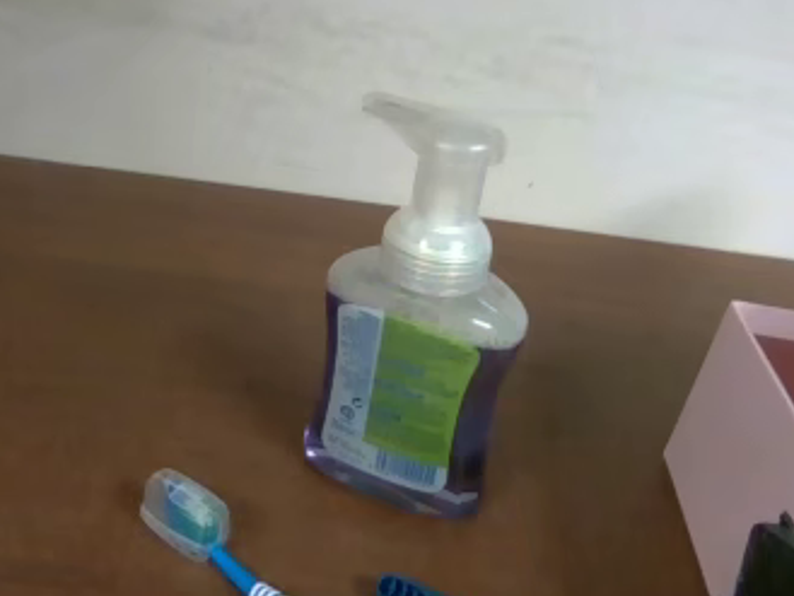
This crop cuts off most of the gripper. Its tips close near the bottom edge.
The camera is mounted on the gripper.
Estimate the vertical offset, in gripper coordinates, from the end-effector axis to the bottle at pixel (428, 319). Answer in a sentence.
You'd move 2.5 inches down.

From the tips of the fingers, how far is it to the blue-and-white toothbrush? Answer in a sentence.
Distance is 8.8 inches.

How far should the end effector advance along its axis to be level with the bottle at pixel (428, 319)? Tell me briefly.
Roughly 7.3 inches ahead of the tips.

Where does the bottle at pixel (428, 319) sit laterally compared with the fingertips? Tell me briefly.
Around 0.9 inches right.

